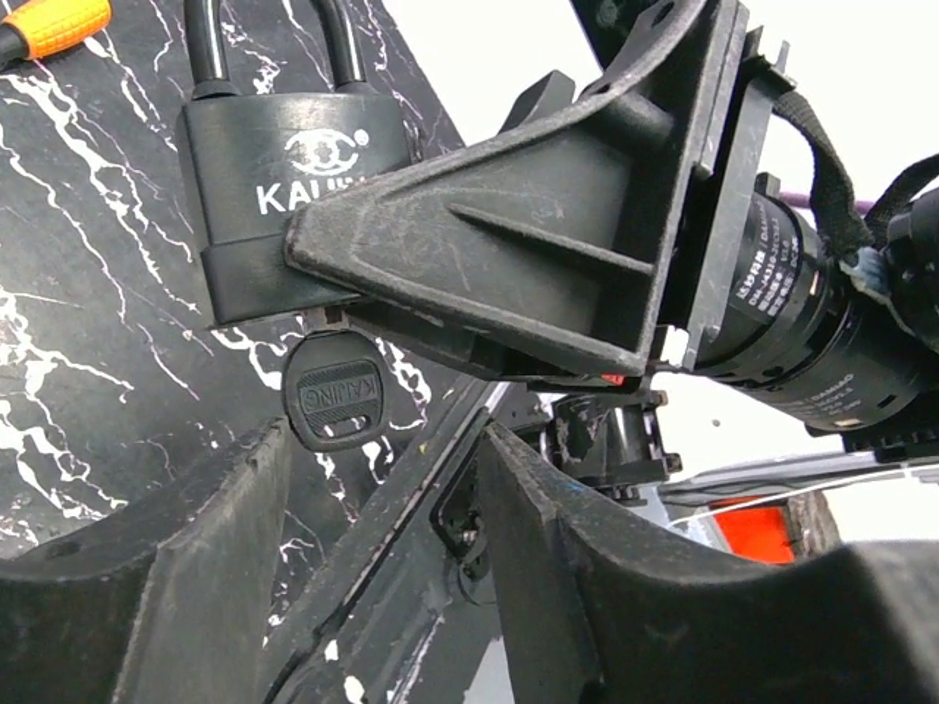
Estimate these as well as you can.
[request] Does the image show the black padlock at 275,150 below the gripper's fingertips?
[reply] no
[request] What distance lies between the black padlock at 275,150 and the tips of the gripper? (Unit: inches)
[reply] 2.6 in
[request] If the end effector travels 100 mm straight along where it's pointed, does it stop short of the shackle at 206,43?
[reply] no
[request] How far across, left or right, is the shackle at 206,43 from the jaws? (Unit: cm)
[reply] 3.8 cm to the left
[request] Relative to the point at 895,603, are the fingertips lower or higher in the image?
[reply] higher
